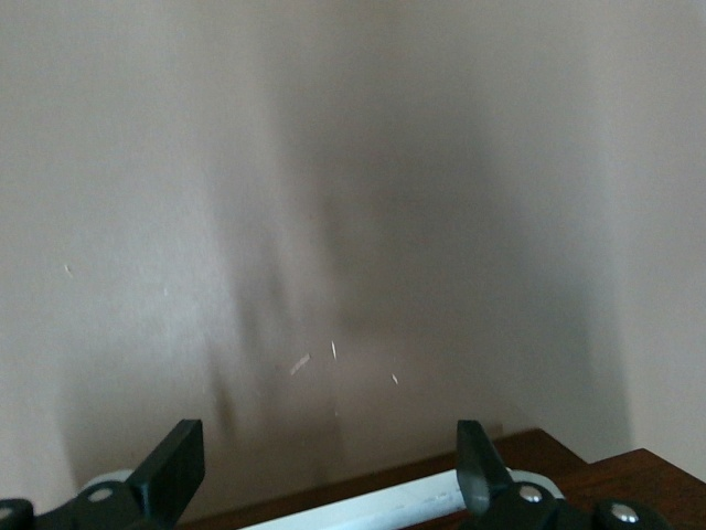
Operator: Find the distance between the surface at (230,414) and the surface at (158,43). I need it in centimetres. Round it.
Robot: 23 centimeters
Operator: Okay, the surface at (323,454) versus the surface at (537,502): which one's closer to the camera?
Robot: the surface at (537,502)
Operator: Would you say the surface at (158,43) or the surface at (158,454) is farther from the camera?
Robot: the surface at (158,43)
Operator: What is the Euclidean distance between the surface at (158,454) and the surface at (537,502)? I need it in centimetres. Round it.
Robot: 10 centimeters
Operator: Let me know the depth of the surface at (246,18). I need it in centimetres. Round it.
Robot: 26 centimeters
